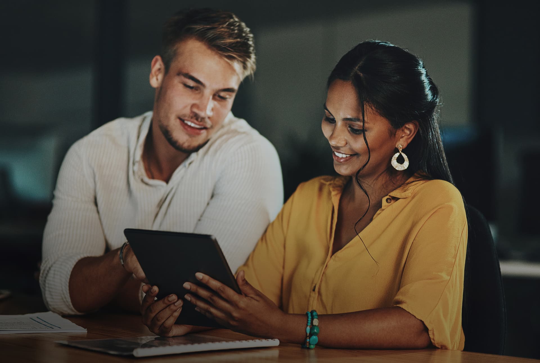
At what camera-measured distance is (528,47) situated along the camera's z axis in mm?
3391

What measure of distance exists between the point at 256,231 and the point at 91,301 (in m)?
0.59

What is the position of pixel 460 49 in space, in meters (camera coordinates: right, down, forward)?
(0.81, -0.56, 2.34)

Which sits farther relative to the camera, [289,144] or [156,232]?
[289,144]

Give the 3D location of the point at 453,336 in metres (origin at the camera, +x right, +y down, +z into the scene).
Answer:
(0.49, 0.41, 1.46)

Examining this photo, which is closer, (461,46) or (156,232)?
(156,232)

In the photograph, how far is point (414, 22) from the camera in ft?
6.66

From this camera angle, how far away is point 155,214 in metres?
2.02

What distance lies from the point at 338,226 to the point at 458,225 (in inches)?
16.3

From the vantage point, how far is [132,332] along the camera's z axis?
1521mm

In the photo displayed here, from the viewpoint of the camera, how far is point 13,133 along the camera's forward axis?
2.37 m

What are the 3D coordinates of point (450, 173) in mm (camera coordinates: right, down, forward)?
(556, -24, 1692)

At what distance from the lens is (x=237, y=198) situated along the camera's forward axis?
1934 mm

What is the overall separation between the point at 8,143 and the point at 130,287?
0.96 m

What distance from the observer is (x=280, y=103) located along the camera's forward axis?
2113 millimetres

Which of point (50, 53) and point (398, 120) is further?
point (50, 53)

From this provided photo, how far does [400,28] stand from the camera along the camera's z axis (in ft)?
6.48

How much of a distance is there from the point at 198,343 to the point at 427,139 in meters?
0.90

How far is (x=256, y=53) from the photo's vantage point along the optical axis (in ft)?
6.84

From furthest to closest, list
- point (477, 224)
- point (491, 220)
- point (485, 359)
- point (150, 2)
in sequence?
1. point (491, 220)
2. point (150, 2)
3. point (477, 224)
4. point (485, 359)

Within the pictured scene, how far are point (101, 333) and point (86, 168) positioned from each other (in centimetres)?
80

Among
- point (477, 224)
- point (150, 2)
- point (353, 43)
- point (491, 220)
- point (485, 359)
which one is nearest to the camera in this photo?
point (485, 359)

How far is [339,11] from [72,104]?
1.17 metres
